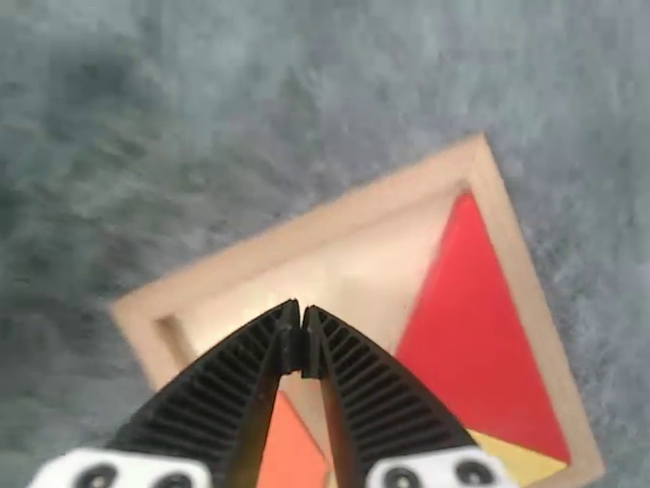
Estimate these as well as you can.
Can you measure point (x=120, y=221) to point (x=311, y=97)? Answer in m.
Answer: Around 0.069 m.
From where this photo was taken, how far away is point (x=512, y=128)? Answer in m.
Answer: Around 0.145 m.
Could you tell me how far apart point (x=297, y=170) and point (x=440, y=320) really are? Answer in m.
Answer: Around 0.065 m.
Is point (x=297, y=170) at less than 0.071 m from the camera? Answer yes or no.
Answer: No.
